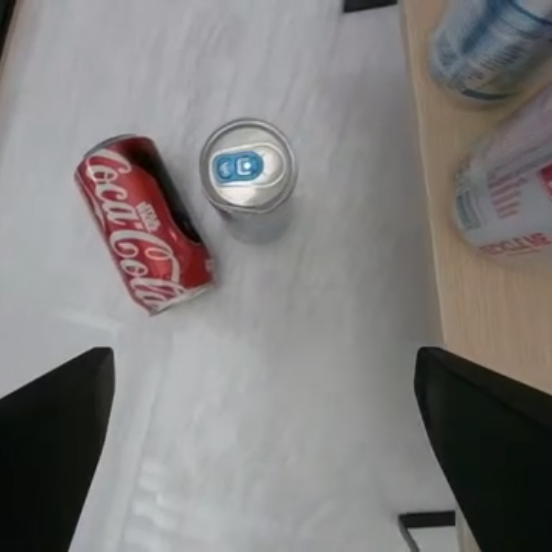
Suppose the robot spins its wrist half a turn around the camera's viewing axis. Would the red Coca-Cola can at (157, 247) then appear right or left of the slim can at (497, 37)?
Right
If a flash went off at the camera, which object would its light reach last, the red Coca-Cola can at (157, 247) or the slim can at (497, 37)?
The red Coca-Cola can
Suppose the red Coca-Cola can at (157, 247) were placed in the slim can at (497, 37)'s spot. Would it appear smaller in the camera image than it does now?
No
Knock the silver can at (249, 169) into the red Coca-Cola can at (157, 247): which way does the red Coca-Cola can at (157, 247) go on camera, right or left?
Left
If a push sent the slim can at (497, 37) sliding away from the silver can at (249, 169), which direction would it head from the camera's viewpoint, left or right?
Right
